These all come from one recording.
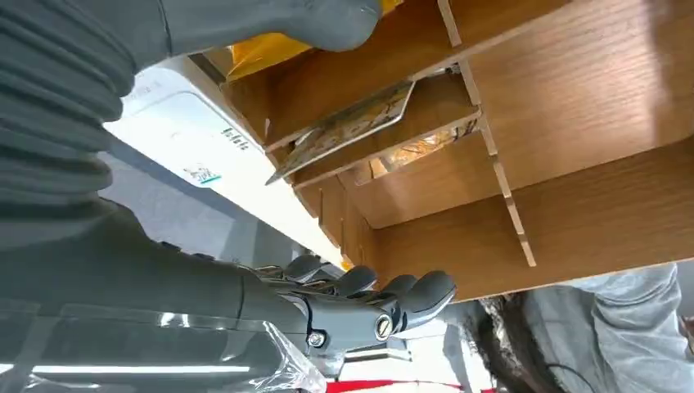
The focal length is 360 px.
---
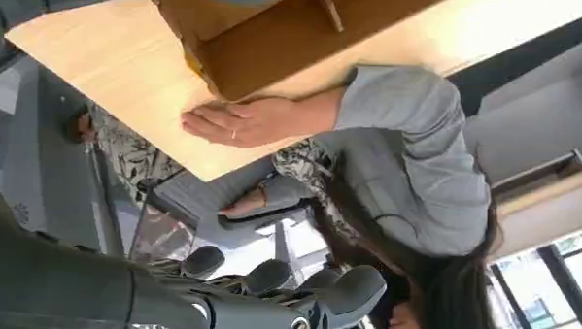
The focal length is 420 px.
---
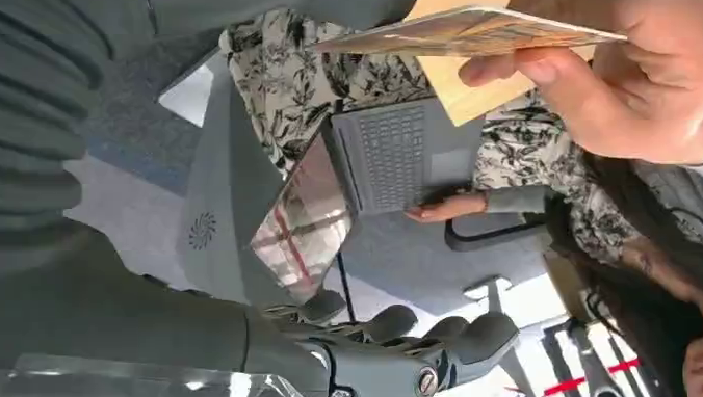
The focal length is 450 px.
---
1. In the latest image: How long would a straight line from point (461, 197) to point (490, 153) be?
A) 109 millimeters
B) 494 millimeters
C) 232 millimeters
A
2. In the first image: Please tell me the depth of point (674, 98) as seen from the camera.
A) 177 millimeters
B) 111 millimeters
A
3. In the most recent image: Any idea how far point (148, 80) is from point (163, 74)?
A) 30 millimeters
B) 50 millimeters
B
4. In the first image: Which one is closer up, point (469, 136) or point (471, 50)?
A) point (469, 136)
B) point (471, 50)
B
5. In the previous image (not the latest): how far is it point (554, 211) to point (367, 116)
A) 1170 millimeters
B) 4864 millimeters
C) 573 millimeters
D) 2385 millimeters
D
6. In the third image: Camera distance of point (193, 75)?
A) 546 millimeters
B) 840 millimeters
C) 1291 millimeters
C
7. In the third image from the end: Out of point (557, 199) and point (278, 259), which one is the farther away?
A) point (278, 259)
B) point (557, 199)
A
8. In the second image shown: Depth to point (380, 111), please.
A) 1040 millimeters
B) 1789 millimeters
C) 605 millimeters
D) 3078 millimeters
C
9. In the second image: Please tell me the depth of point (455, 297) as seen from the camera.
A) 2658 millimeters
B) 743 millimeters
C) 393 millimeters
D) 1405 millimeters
B
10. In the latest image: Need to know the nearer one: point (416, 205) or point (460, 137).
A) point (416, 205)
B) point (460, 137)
B
